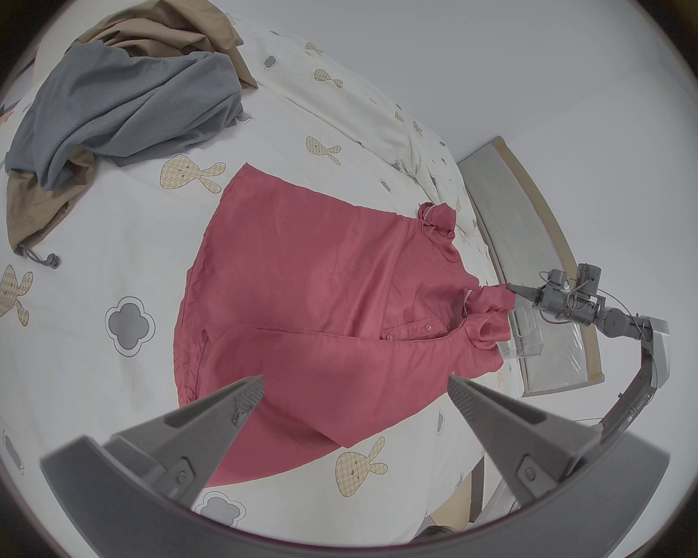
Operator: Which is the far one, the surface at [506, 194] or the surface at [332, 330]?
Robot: surface at [506, 194]
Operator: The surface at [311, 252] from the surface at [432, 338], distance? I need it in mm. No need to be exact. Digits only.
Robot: 247
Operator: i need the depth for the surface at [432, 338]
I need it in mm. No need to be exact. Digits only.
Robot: 317
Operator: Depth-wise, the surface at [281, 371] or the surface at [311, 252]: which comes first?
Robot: surface at [281, 371]
